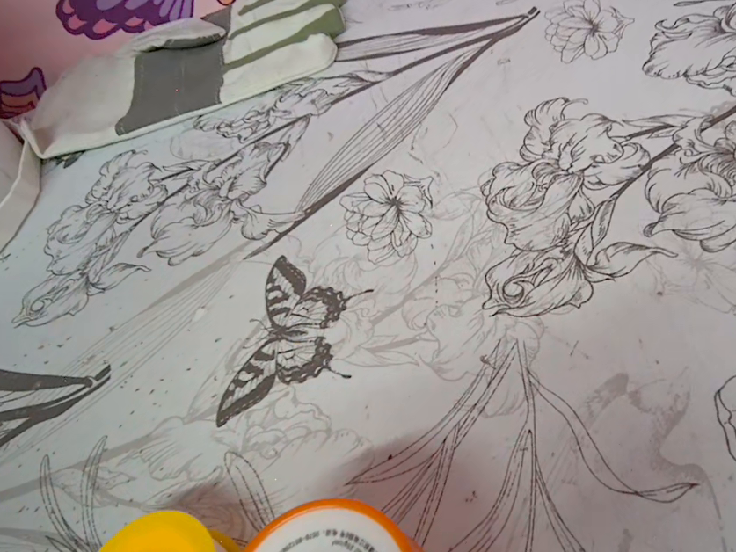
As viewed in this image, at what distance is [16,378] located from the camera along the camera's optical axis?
370 millimetres

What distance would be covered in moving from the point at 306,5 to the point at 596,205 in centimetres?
28.7

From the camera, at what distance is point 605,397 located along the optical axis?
0.236 m

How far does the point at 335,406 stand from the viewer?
284mm

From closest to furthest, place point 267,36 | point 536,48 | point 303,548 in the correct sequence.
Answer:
1. point 303,548
2. point 536,48
3. point 267,36

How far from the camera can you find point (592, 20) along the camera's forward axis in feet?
1.210

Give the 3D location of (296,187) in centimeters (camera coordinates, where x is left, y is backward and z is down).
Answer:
(4.0, -37.7, -5.1)

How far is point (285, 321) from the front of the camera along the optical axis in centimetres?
32.3

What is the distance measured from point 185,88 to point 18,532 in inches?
11.34

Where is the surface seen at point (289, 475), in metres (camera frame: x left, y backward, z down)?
(0.031, -0.274, 0.081)

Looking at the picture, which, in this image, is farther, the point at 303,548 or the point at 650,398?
the point at 650,398

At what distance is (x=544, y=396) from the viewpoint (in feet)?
0.811

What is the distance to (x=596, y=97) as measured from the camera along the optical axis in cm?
33.1

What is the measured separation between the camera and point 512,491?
232 millimetres

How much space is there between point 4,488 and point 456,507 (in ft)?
0.742

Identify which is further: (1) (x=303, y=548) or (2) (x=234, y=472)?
(2) (x=234, y=472)

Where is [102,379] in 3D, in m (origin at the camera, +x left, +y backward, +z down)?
(0.134, -0.346, 0.050)

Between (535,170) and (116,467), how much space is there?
0.250m

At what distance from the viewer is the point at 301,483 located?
0.270 m

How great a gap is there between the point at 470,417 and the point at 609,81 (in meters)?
0.209

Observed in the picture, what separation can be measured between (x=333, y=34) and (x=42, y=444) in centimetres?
30.5

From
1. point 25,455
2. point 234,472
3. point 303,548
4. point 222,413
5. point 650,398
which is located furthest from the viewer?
point 25,455

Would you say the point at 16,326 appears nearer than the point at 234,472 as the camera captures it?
No
